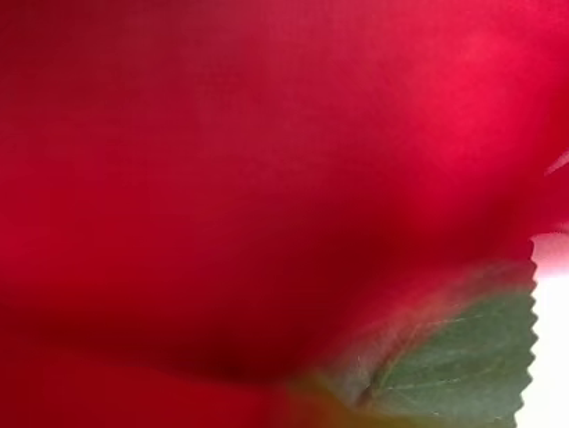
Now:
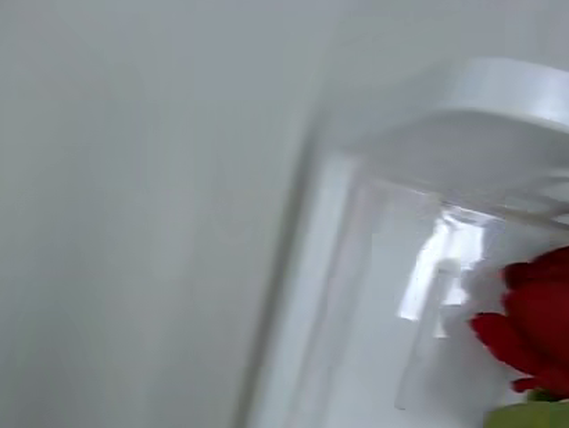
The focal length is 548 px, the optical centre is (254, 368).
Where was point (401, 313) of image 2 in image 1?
out of view
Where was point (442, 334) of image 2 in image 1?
out of view
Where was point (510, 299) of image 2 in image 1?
out of view
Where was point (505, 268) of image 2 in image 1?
out of view
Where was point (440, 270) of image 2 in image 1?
out of view
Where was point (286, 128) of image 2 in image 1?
out of view
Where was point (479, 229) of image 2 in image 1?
out of view
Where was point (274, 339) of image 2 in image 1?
out of view
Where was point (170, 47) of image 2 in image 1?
out of view
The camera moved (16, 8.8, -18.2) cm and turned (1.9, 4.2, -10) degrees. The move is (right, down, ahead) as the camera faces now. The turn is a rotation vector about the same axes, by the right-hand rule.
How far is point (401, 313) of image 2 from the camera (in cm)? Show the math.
Match in image 1: out of view, so can't triangulate
Depth ≈ 27.1 cm
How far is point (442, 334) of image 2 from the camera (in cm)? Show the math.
Match in image 1: out of view, so can't triangulate
Depth ≈ 27.2 cm
